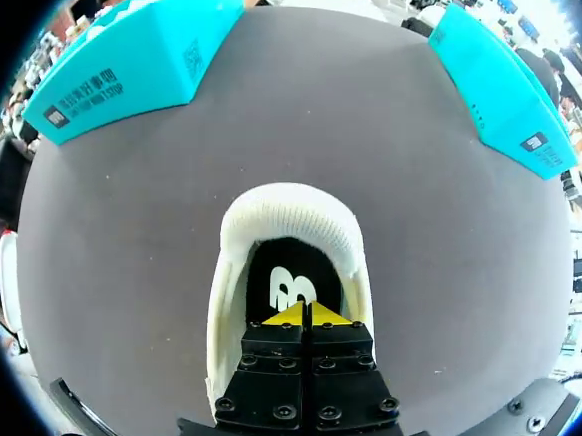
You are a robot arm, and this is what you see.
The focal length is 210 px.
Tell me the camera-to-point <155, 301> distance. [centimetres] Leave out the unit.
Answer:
15.4
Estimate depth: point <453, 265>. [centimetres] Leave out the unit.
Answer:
16.8
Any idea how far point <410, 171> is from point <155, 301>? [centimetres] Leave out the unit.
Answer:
28.1
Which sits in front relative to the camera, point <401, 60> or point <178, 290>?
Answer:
point <178, 290>
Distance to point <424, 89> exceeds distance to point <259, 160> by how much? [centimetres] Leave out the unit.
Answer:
3.8
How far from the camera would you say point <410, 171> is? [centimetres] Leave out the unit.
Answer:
19.0
